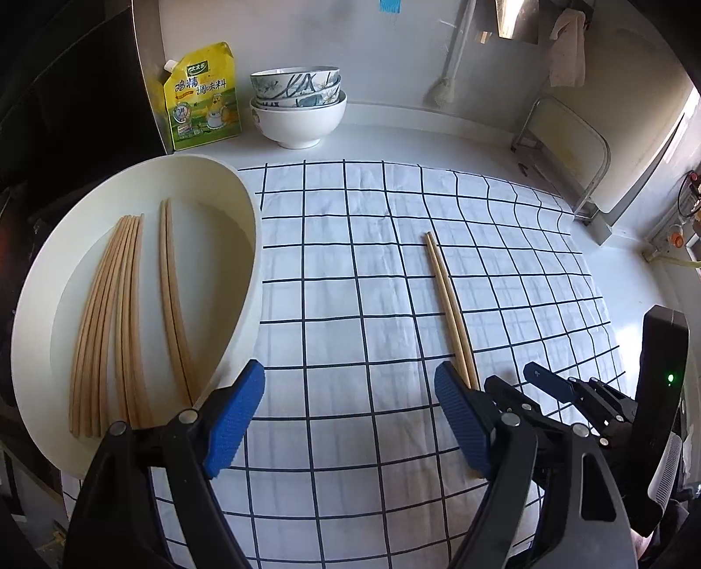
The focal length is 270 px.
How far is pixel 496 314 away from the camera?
0.232 meters

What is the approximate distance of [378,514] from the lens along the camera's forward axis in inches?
5.52

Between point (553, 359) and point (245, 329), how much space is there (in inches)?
10.99

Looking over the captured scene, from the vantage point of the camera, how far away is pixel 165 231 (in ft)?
0.699

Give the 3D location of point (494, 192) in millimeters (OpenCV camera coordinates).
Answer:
(191, -134, 300)

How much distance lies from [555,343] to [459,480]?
175 millimetres

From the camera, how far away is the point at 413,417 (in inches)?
7.10

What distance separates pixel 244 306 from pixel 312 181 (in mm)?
208

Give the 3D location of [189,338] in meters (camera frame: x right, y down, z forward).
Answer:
(-0.117, 0.033, 0.170)

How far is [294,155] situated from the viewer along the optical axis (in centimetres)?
33.4

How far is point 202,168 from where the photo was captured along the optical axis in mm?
200

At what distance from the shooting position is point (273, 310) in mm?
214

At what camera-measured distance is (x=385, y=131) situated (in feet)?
1.289

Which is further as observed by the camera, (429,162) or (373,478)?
(429,162)

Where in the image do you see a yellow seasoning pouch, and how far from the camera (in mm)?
[202,96], 290 mm

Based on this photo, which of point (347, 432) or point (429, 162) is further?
point (429, 162)

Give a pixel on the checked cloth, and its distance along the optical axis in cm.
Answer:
[350,272], 23.8 cm

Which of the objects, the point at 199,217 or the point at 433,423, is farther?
the point at 199,217

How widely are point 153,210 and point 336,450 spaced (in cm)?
29.7

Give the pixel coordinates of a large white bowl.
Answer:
[249, 244]

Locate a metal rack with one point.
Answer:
[596,133]
